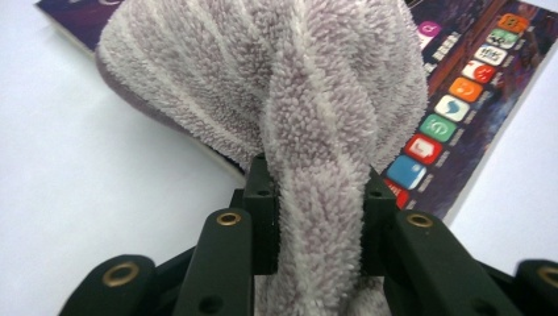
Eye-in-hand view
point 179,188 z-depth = 5.3 in
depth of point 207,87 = 3.4 in
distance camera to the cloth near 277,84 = 2.9 in
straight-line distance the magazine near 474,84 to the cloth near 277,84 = 4.7 in
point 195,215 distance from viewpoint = 5.1 in
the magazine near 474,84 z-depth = 5.6 in
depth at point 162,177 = 5.5 in
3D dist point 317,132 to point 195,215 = 3.2 in
